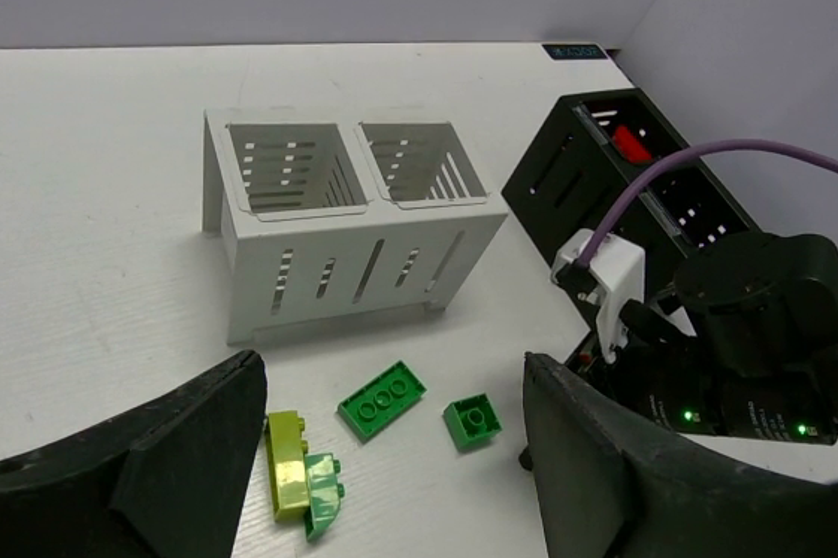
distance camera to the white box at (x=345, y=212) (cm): 37
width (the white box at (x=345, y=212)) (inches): 6
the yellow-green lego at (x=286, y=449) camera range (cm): 38
